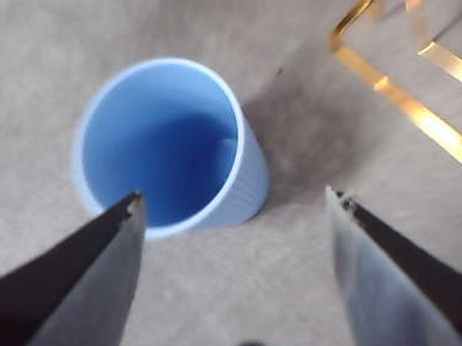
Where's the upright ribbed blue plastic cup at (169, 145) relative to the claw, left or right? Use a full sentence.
Relative to the end effector, the upright ribbed blue plastic cup at (169, 145) falls on the left.

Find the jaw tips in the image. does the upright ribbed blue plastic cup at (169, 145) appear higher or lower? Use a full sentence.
In the image, the upright ribbed blue plastic cup at (169, 145) appears higher than the jaw tips.

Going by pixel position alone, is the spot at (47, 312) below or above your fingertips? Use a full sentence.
In the photo, the spot at (47, 312) is below the fingertips.

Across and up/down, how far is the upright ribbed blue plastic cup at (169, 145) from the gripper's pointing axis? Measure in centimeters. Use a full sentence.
It's 4.4 cm left and 6.8 cm down in the gripper's frame.

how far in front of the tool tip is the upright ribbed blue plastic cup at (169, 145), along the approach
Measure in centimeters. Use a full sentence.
The remaining forward travel before the fingers are even with the upright ribbed blue plastic cup at (169, 145) is 17.3 cm.

